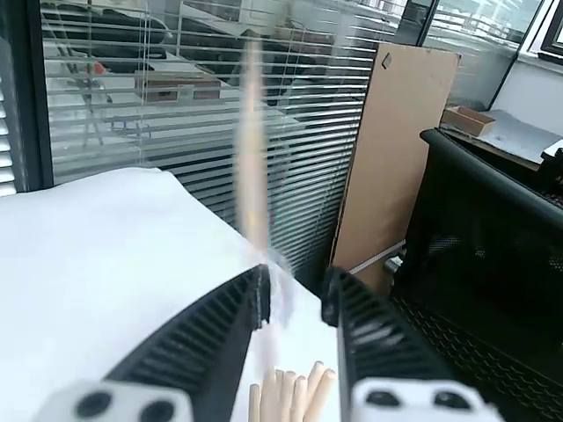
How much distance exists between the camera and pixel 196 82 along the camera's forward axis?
70.4cm

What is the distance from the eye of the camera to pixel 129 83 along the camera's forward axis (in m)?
0.62

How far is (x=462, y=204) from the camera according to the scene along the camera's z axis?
536mm

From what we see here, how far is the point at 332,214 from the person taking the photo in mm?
1250

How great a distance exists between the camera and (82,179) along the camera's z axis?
1.950 feet

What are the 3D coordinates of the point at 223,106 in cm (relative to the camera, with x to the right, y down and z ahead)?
(-13.0, -20.3, 77.2)

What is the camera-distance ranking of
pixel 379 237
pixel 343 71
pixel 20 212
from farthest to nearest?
pixel 379 237, pixel 343 71, pixel 20 212

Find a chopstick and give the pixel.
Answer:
(252, 157)

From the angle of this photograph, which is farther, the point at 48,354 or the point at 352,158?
the point at 352,158

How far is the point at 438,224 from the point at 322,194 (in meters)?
0.57

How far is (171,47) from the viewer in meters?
0.64

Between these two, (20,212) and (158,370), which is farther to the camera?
(20,212)

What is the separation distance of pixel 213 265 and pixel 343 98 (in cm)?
67.1

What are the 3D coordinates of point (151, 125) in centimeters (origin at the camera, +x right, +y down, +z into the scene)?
(-23.7, -14.7, 68.0)

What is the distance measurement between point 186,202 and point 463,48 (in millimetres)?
1245

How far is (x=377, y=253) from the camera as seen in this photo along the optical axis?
1394 millimetres

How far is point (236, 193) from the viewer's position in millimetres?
909

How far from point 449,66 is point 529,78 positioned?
0.83 meters
